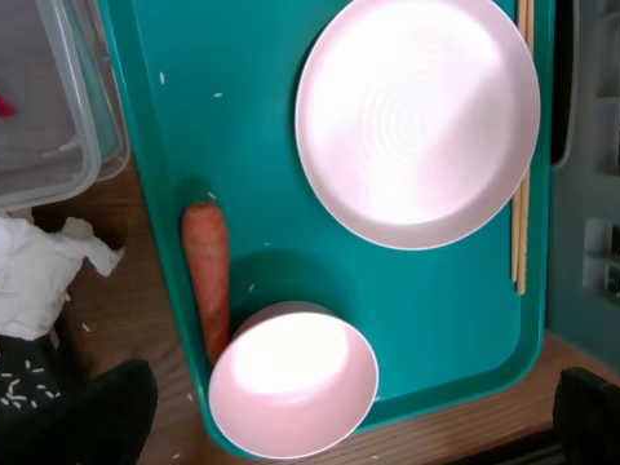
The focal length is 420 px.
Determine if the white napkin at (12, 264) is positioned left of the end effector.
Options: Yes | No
Yes
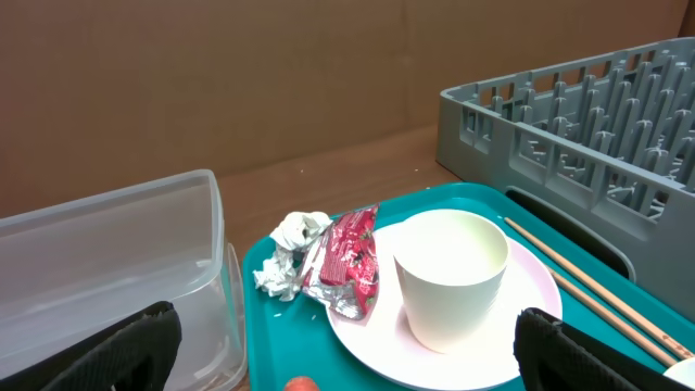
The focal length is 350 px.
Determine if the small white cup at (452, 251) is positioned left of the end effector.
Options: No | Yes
No
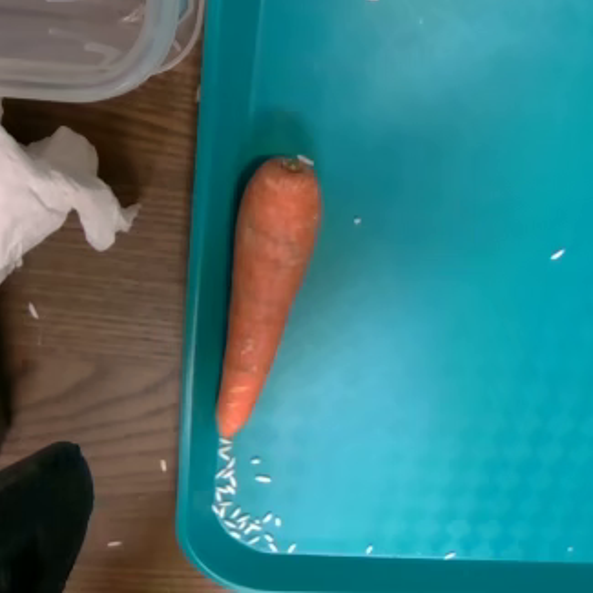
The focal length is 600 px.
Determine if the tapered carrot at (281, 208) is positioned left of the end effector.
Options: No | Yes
Yes
